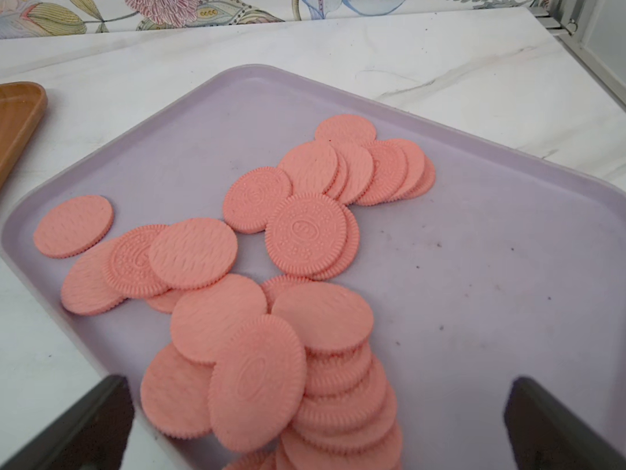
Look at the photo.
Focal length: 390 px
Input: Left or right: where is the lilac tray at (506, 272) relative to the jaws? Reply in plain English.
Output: Measured against the claw, the lilac tray at (506, 272) lies right.
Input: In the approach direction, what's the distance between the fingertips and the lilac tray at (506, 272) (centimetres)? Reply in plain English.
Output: Along the gripper's pointing direction, the lilac tray at (506, 272) lies ahead of the fingertips by 9.2 cm.
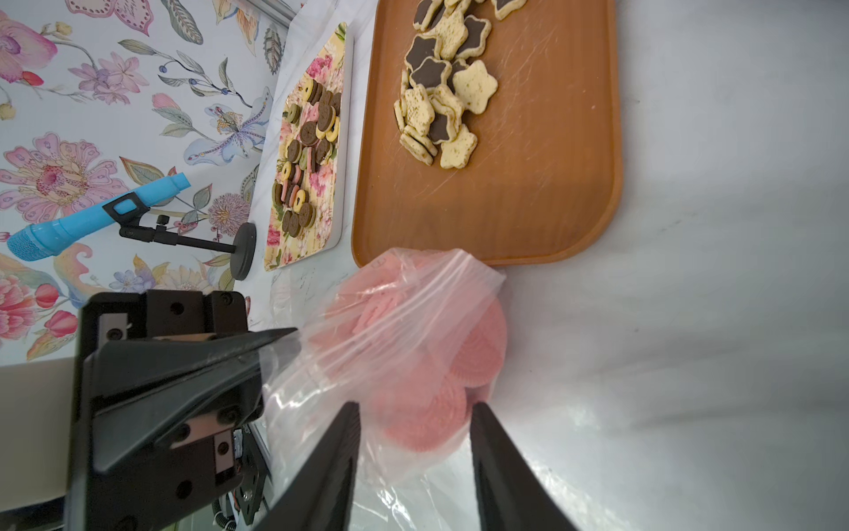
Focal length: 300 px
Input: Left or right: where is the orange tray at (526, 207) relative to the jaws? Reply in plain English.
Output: Measured against the claw, the orange tray at (526, 207) lies right.
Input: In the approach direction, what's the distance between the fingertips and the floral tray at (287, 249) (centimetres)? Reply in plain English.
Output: Along the gripper's pointing direction, the floral tray at (287, 249) lies ahead of the fingertips by 33.1 cm.
